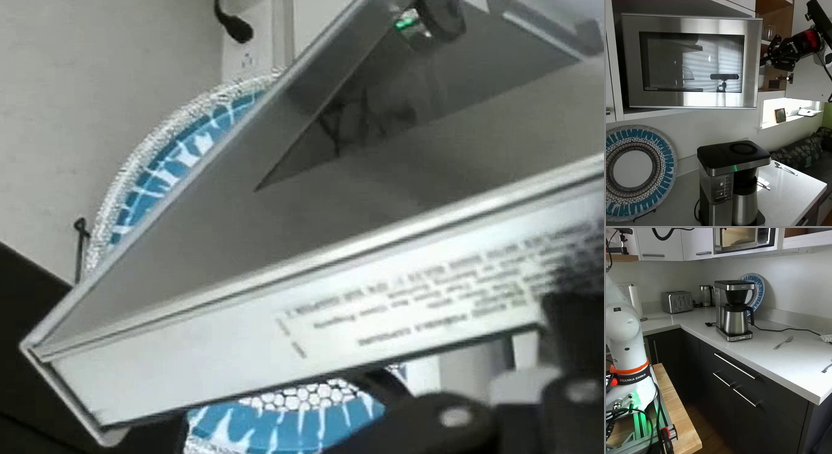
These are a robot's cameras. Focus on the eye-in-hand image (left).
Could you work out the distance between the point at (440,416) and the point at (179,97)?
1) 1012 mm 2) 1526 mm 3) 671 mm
1)
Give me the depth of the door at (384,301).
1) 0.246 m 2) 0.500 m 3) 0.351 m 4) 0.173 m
4)
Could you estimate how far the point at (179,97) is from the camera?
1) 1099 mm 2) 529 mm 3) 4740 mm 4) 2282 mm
1)
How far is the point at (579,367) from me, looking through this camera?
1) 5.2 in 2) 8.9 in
1)
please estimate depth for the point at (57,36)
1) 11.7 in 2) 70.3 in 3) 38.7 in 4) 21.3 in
3)
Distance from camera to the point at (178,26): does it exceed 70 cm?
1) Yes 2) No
1)
